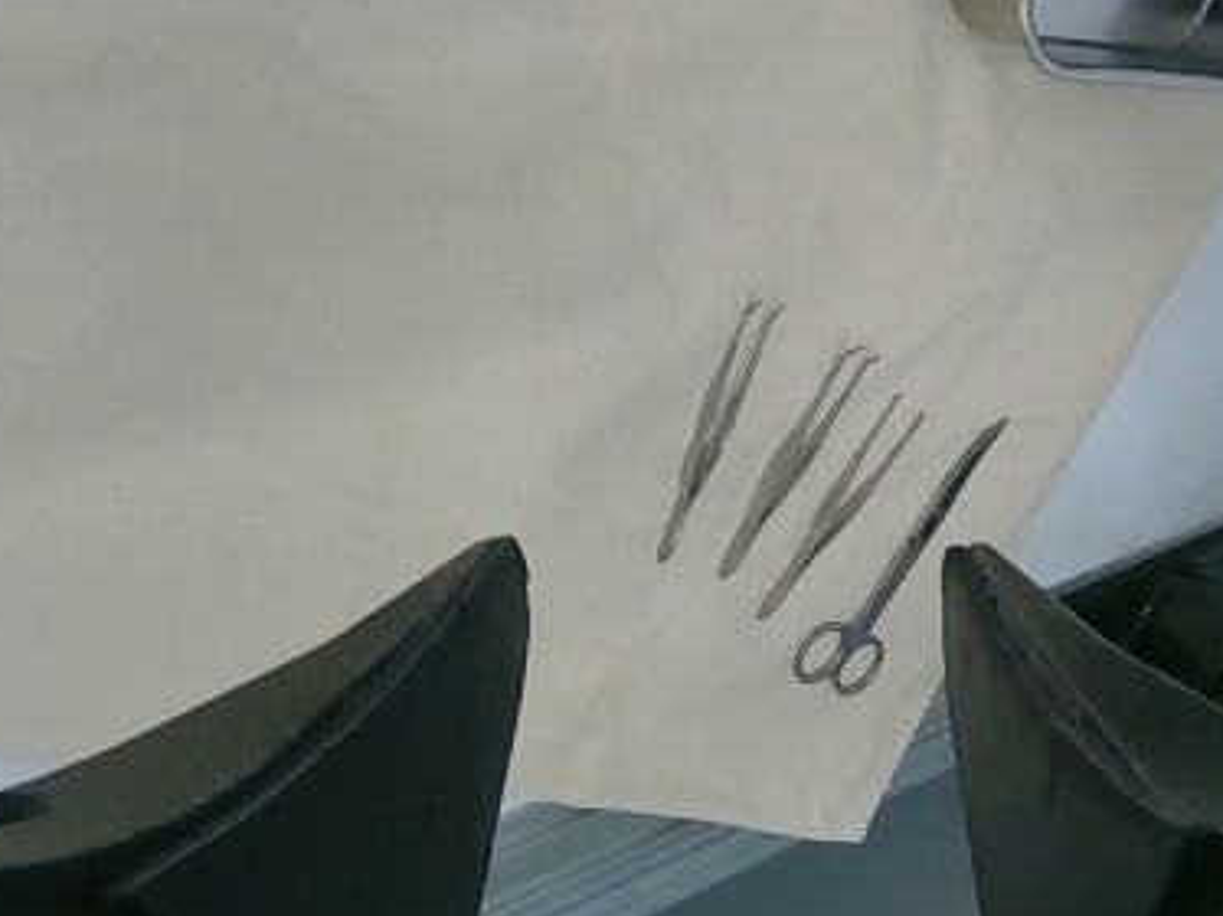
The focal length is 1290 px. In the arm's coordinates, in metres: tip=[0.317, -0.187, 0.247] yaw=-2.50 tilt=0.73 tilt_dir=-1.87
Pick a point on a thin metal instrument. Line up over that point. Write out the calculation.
Thin metal instrument: at (734, 377)
Spot straight below the gripper: (230, 134)
Error right in the image ≈ 0.147 m
Error up in the image ≈ -0.107 m
Image right, in the arm's axes = (cos(yaw), sin(yaw)) = (cos(-2.50), sin(-2.50)) = (-0.801, -0.598)
Image up, in the arm's axes = (-sin(yaw), cos(yaw)) = (0.598, -0.801)
Move = error right × image right + error up × image up = 0.147 × (-0.801, -0.598) + (-0.107) × (0.598, -0.801) = (-0.182, -0.002) m
New position = tip + move = (0.317, -0.187) + (-0.182, -0.002) = (0.135, -0.189) m
Distance to move = √((-0.182)² + (-0.002)²) = 0.182 m
Lined up to begin with (within 0.02 m)? 0.182 ≥ 0.02, so no
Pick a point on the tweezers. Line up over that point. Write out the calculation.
Tweezers: at (792, 459)
Spot straight below the gripper: (230, 134)
Error right in the image ≈ 0.174 m
Error up in the image ≈ -0.148 m
Image right, in the arm's axes = (cos(yaw), sin(yaw)) = (cos(-2.50), sin(-2.50)) = (-0.801, -0.598)
Image up, in the arm's axes = (-sin(yaw), cos(yaw)) = (0.598, -0.801)
Move = error right × image right + error up × image up = 0.174 × (-0.801, -0.598) + (-0.148) × (0.598, -0.801) = (-0.228, 0.014) m
New position = tip + move = (0.317, -0.187) + (-0.228, 0.014) = (0.089, -0.173) m
Distance to move = √((-0.228)² + 0.014²) = 0.228 m
Lined up to begin with (within 0.02 m)? 0.228 ≥ 0.02, so no
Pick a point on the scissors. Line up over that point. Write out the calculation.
Scissors: at (828, 655)
Spot straight below the gripper: (230, 134)
Error right in the image ≈ 0.196 m
Error up in the image ≈ -0.251 m
Image right, in the arm's axes = (cos(yaw), sin(yaw)) = (cos(-2.50), sin(-2.50)) = (-0.801, -0.598)
Image up, in the arm's axes = (-sin(yaw), cos(yaw)) = (0.598, -0.801)
Move = error right × image right + error up × image up = 0.196 × (-0.801, -0.598) + (-0.251) × (0.598, -0.801) = (-0.307, 0.084) m
New position = tip + move = (0.317, -0.187) + (-0.307, 0.084) = (0.010, -0.103) m
Distance to move = √((-0.307)² + 0.084²) = 0.318 m
Lined up to begin with (within 0.02 m)? 0.318 ≥ 0.02, so no
